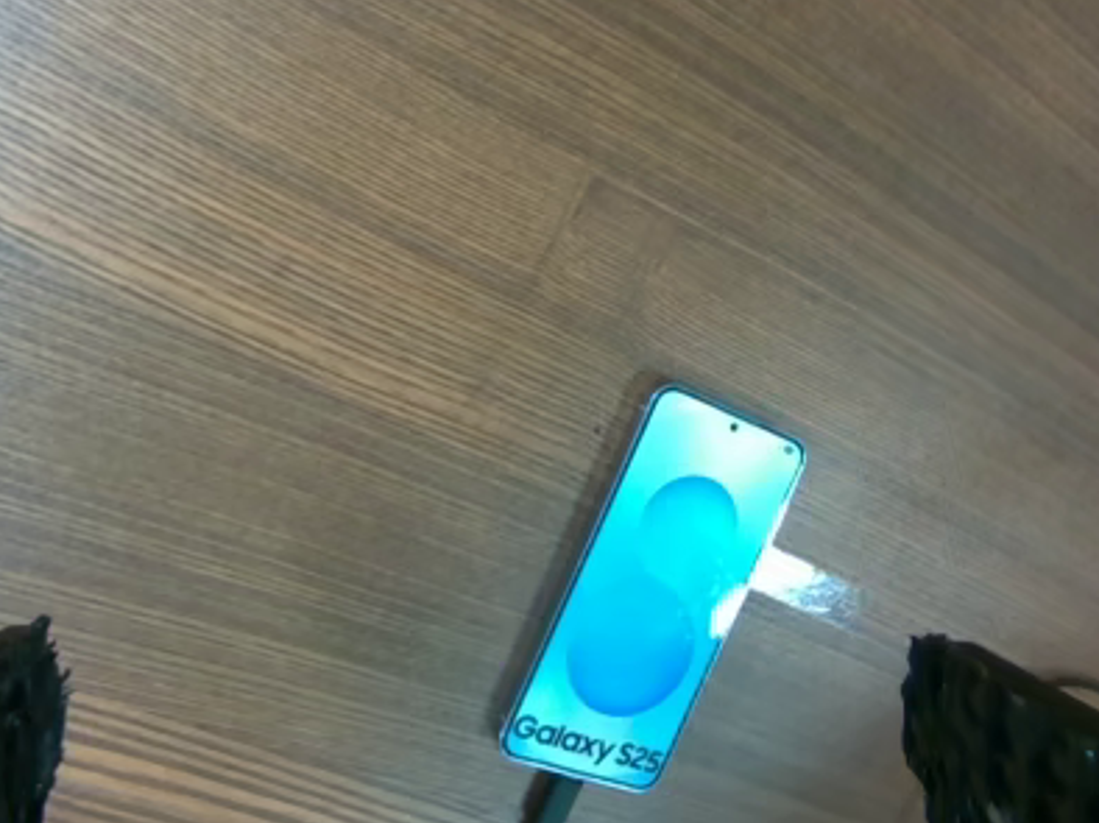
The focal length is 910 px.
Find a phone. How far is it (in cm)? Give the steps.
Position in the image: (707, 481)
Opposite edges: (574, 776), (735, 417)
Span in pixels = √((735 − 574)² + (776 − 417)²) = 393 px
Actual span ≈ 14.4 cm
Depth = focal length × actual span ÷ span in pixels = 910 × 14.4 ÷ 393 = 33.3 cm
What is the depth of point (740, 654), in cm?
35.7
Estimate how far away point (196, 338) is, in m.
0.274
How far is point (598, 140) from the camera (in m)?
0.305
